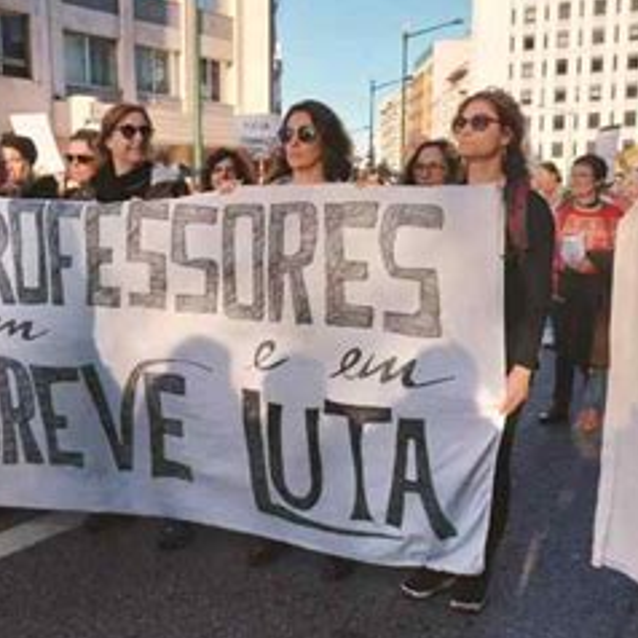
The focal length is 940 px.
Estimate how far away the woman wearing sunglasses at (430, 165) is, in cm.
513.3
